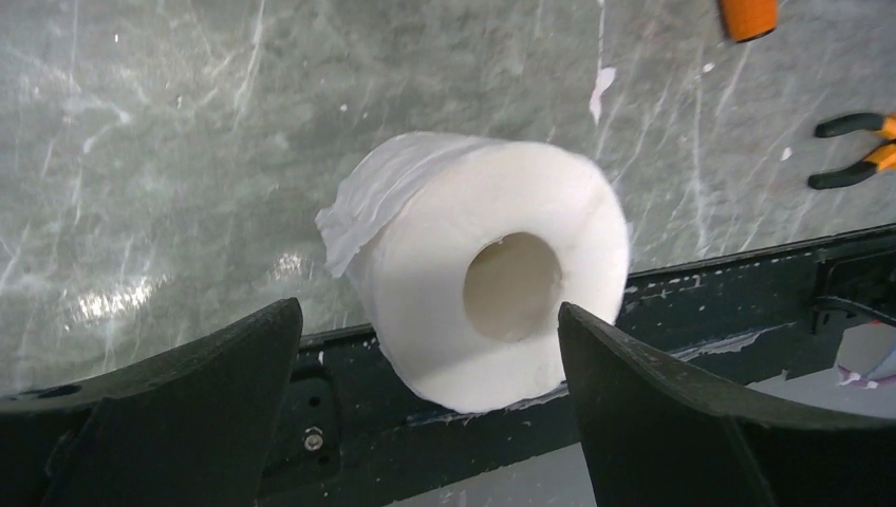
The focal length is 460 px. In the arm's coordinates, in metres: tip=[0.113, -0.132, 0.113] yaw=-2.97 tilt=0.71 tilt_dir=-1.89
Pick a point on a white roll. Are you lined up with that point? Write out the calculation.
White roll: pixel (474, 231)
Going straight down, the gripper lands at: (425, 307)
Offset right in the picture: about 0.017 m
Offset up in the picture: about 0.024 m
Picture right, in the arm's axes = (cos(yaw), sin(yaw)) = (cos(-2.97), sin(-2.97)) = (-0.985, -0.171)
Picture up, in the arm's axes = (-sin(yaw), cos(yaw)) = (0.171, -0.985)
Move = offset right * picture right + offset up * picture up = 0.017 * (-0.985, -0.171) + 0.024 * (0.171, -0.985) = (-0.013, -0.027) m
New position = tip + move = (0.113, -0.132) + (-0.013, -0.027) = (0.100, -0.159) m
Length of the move = sqrt((-0.013)^2 + (-0.027)^2) = 0.030 m
Lined up (within 0.02 m)? 0.030 >= 0.02, so no
